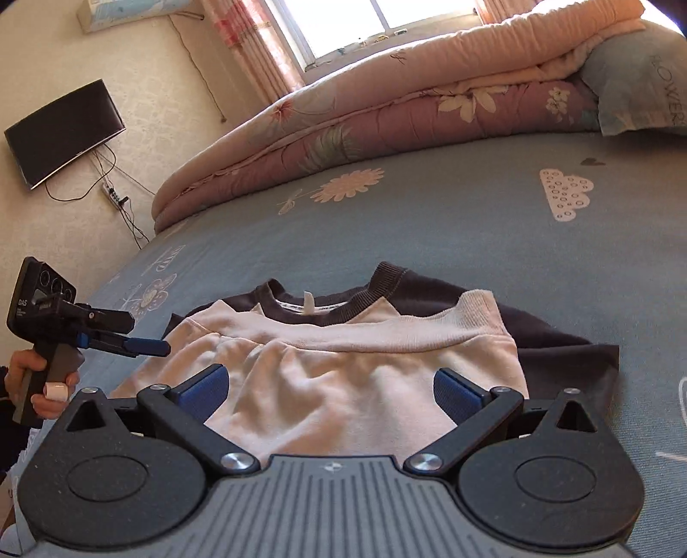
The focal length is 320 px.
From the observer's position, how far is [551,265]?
0.734 ft

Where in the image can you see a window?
(364, 17)

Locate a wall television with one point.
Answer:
[64, 128]

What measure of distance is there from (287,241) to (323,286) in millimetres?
167

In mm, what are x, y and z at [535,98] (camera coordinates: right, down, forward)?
(366, -355, 408)

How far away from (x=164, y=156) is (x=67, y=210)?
0.780 meters

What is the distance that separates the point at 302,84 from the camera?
1.999 m

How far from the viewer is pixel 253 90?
215.9 centimetres

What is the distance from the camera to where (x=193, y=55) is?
1.868 m

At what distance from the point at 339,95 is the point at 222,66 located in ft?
7.404

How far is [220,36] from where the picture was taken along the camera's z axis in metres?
1.855

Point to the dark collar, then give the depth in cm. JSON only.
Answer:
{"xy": [335, 300], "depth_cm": 31.4}

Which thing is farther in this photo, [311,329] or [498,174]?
[498,174]

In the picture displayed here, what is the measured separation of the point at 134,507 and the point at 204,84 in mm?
2801

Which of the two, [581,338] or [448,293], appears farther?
[448,293]

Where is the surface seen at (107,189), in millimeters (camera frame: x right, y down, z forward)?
(-1339, -627, 1482)

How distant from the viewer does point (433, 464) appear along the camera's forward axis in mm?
56

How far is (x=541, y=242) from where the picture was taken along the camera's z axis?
0.812 ft

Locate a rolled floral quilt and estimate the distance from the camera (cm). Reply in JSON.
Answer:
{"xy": [386, 107], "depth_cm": 60.3}

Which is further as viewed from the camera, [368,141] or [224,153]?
[224,153]

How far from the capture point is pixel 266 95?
211.6 centimetres
